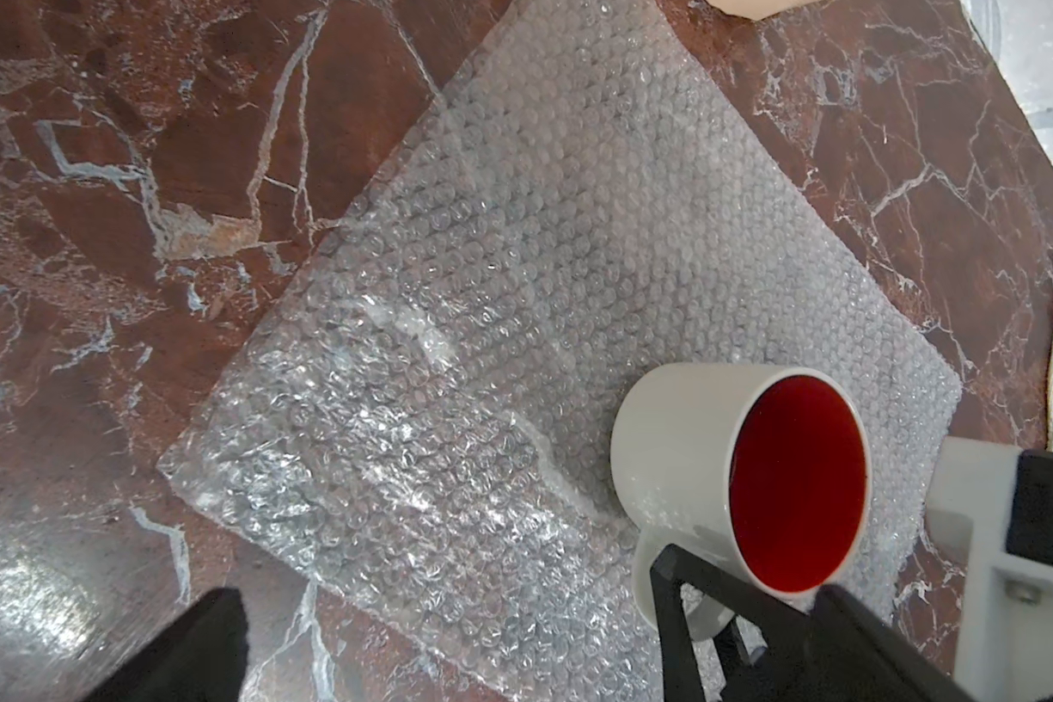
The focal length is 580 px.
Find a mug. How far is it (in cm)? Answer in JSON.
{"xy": [676, 453], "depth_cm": 24.0}
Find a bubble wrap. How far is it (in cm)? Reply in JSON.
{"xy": [551, 203], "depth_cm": 28.3}
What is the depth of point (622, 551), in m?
0.287
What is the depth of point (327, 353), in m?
0.232
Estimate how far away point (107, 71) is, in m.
0.205
